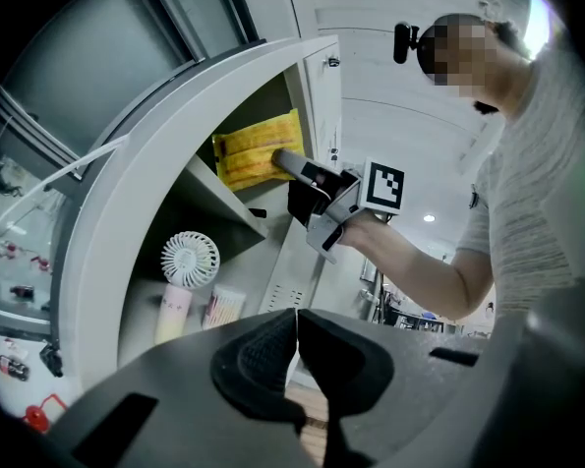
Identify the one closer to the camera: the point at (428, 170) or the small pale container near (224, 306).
The small pale container near (224, 306)
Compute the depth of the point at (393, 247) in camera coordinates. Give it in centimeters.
Around 19.4 centimeters
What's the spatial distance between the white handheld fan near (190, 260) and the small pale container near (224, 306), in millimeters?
Around 104 millimeters
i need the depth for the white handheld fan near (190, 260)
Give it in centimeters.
Around 13.4 centimeters
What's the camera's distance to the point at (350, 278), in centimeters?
Around 33.1 centimeters
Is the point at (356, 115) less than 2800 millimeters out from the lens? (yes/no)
Yes
